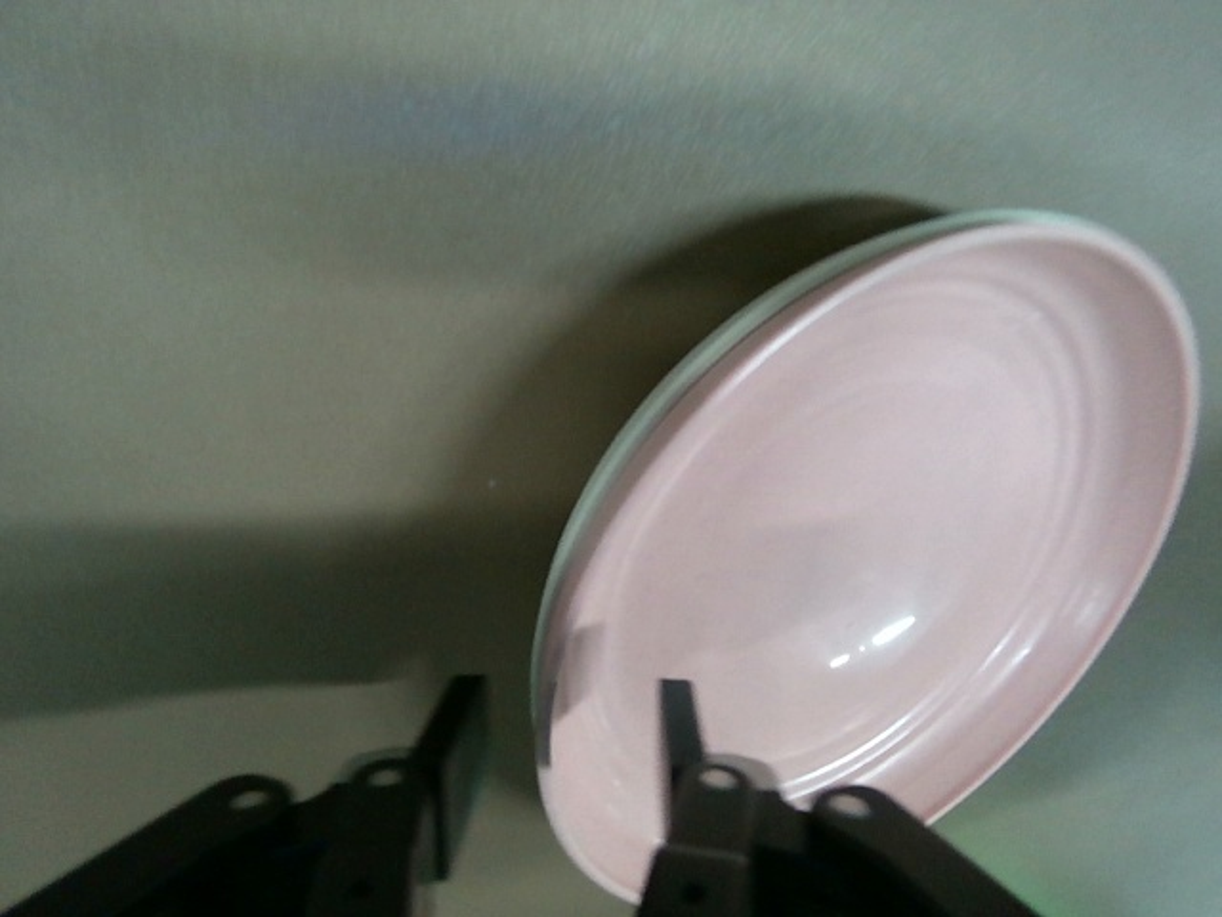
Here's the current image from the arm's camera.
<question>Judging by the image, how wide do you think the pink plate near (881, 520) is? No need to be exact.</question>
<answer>19cm</answer>
